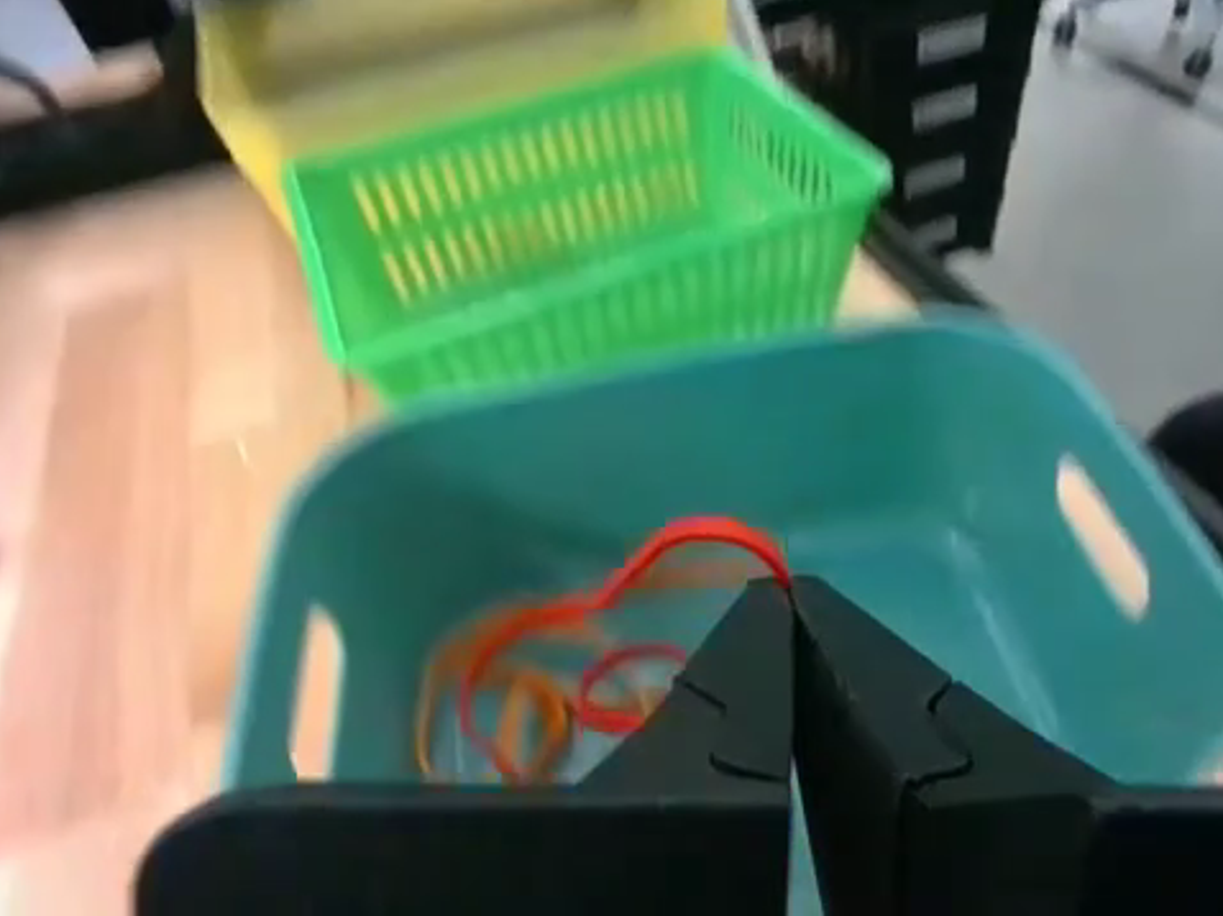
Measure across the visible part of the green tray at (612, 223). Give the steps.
Physical size ≈ 15.4 cm
Edge pixels: (308, 276), (885, 164)
Apparent size = √((885 − 308)² + (276 − 164)²) = 588 px
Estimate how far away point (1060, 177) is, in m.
1.867
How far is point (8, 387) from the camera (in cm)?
27.8
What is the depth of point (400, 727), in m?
0.169
